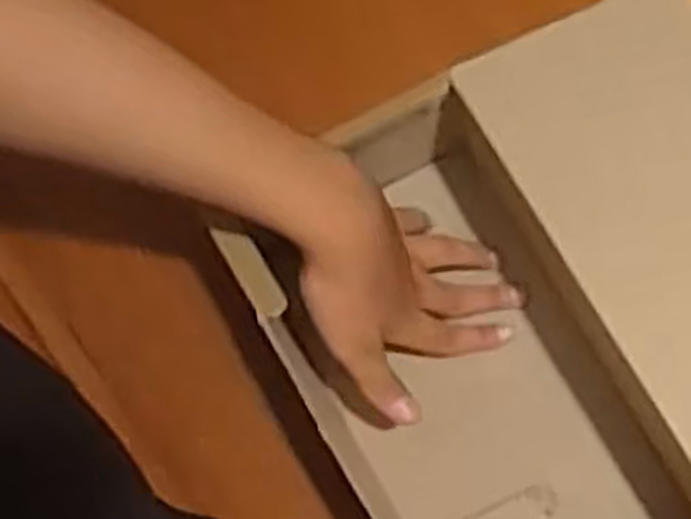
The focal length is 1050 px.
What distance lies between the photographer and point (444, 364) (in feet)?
1.910

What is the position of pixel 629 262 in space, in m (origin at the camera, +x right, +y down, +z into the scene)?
(0.140, 0.001, 0.507)

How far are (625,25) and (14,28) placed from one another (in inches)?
10.89

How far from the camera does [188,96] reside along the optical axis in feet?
1.447

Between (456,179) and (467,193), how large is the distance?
15 mm

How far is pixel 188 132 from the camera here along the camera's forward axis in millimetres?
445

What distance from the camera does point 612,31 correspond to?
1.712 feet

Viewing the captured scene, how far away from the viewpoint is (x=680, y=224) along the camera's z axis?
0.506 meters

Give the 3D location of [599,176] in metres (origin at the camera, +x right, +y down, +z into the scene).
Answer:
(0.127, -0.042, 0.517)

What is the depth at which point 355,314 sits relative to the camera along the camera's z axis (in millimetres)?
504

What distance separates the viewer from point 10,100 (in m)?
0.432

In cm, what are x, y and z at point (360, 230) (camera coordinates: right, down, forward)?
(0.8, -1.3, 48.6)

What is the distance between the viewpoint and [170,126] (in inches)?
17.46

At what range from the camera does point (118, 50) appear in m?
0.433
